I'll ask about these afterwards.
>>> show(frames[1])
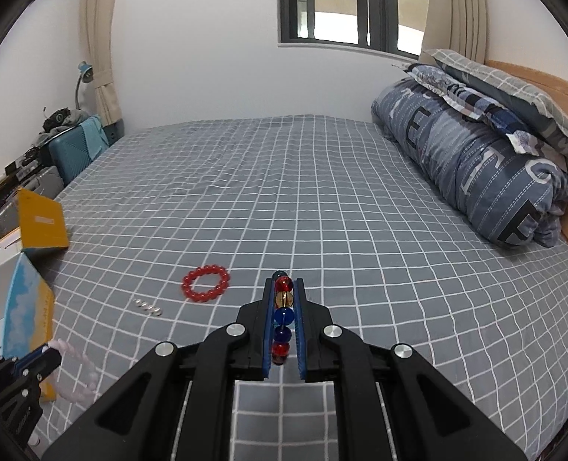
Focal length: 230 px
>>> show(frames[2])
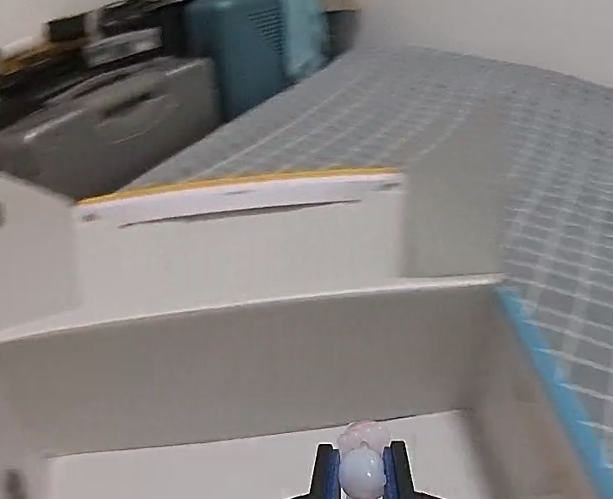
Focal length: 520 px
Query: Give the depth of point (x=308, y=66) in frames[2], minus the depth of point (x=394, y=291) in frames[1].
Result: 0.895 metres.
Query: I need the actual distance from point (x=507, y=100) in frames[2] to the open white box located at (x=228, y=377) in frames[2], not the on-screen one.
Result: Approx. 0.915 metres.
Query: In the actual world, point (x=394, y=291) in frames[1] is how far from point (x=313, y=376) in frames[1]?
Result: Approx. 0.302 metres.
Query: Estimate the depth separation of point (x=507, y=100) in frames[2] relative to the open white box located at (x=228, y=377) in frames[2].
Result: Approx. 0.682 metres.
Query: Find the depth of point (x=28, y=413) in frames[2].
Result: Approx. 0.313 metres.
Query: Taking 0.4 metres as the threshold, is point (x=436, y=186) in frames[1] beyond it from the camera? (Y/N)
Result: Y.
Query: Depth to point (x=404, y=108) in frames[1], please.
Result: Approx. 0.673 metres.
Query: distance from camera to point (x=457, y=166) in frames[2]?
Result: Approx. 0.382 metres.
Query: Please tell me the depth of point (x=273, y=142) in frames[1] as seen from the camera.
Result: Approx. 0.843 metres.
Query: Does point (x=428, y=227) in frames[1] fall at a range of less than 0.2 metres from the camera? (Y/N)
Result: N.
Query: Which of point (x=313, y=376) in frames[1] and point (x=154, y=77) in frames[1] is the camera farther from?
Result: Point (x=154, y=77) in frames[1].
